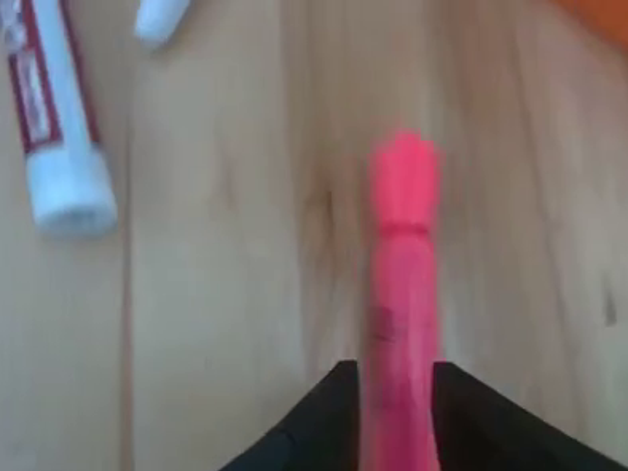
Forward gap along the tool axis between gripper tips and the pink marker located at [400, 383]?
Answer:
0.017 m
